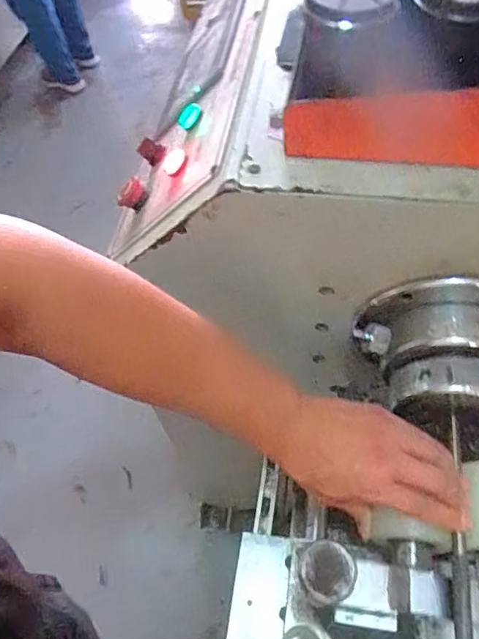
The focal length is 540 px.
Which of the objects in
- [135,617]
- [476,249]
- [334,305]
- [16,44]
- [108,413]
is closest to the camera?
[476,249]

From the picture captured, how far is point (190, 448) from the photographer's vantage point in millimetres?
1449

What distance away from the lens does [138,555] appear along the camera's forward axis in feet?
4.386

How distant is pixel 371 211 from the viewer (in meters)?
0.437

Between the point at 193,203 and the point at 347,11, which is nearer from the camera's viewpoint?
the point at 347,11

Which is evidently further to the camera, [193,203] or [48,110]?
[48,110]

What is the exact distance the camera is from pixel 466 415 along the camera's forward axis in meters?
0.496

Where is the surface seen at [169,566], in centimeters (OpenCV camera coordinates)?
(-16.6, 58.8, 130.4)

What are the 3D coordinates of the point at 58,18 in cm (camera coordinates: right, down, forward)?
(-74.5, -124.0, 220.5)

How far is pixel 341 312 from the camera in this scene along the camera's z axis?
572 millimetres

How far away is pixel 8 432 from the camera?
155.2 centimetres

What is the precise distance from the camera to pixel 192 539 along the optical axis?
132.6 cm

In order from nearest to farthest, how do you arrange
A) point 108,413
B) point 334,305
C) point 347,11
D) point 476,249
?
1. point 347,11
2. point 476,249
3. point 334,305
4. point 108,413

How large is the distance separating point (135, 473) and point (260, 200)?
3.883ft

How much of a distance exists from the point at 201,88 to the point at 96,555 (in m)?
1.160

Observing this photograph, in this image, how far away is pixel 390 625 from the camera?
47.2cm

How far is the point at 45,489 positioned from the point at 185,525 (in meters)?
0.417

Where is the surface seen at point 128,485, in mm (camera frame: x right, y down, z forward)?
(-292, 438, 1445)

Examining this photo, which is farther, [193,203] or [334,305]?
[334,305]

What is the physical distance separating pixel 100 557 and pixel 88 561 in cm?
3.0

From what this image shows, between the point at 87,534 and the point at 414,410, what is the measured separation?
1147 mm

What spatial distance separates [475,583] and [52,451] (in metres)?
1.312

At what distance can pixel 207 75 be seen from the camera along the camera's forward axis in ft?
2.145
